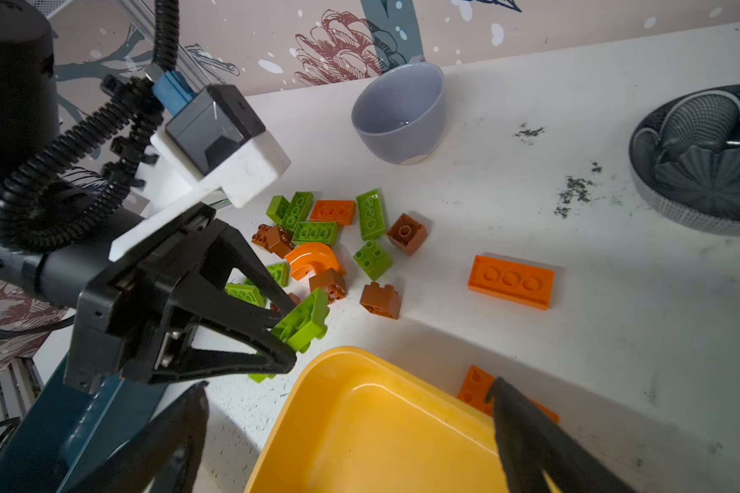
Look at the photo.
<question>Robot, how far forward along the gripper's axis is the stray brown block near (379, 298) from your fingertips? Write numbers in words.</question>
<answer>sixteen centimetres</answer>
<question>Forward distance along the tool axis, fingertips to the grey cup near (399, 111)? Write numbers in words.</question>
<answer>thirty-seven centimetres</answer>
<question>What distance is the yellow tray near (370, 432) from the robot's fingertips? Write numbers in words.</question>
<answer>nineteen centimetres</answer>
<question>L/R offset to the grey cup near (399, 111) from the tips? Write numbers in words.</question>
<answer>right: seven centimetres</answer>
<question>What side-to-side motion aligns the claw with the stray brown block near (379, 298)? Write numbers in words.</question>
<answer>right: three centimetres</answer>
